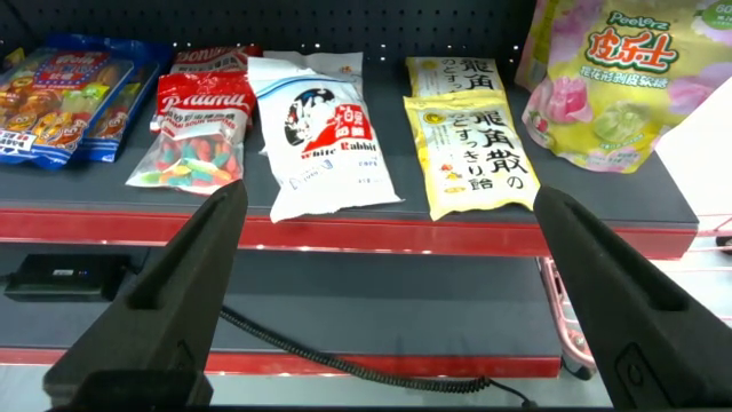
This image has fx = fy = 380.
Roughly how far is pixel (565, 391) from pixel (54, 100) in the actual scene? I need it in millimeters. Answer: roughly 791 mm
At what distance from the camera does pixel (443, 267) appear? I need it in millimeters. Answer: roughly 651 mm
Report the depth value at pixel (185, 285). I need it in millimeters. Answer: roughly 84 mm
farther from camera: pixel (71, 175) than pixel (456, 36)? Write 1 for yes and 0 for no. Answer: 0
What's the camera's distance to pixel (565, 391)? I need it in millimeters. Answer: roughly 608 mm
